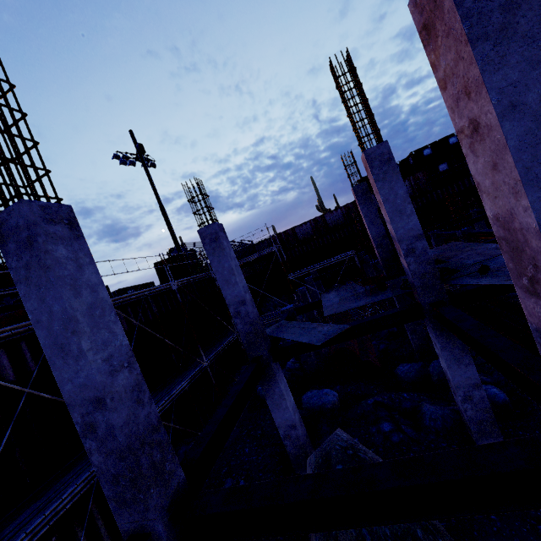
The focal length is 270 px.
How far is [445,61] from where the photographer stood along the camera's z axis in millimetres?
2277

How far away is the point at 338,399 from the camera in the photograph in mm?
10359

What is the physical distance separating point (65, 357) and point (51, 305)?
630 mm

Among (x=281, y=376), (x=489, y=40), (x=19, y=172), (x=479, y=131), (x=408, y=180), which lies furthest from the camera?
(x=408, y=180)

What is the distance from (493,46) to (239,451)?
454 inches

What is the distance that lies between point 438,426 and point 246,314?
6709 millimetres

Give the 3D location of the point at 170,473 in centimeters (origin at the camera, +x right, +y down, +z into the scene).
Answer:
(-131, 267, 355)

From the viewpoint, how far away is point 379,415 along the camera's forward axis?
9.24 metres

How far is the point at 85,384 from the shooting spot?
3168mm

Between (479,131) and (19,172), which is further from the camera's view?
(19,172)

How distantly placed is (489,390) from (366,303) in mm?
4840

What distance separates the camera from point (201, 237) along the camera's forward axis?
26.3 feet

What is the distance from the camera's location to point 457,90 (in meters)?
2.27

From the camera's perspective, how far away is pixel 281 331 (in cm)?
964

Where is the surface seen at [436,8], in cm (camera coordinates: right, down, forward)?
(131, -206, 213)

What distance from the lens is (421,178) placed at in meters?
30.4

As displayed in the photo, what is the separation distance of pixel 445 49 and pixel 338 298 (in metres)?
9.52

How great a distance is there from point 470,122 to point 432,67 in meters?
0.69

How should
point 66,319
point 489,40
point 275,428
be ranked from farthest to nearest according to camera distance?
point 275,428 > point 66,319 > point 489,40

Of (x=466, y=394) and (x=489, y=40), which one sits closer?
(x=489, y=40)

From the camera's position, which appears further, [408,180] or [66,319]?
[408,180]

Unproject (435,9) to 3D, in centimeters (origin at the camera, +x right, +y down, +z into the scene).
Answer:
(131, -207, 214)

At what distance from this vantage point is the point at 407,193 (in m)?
6.62
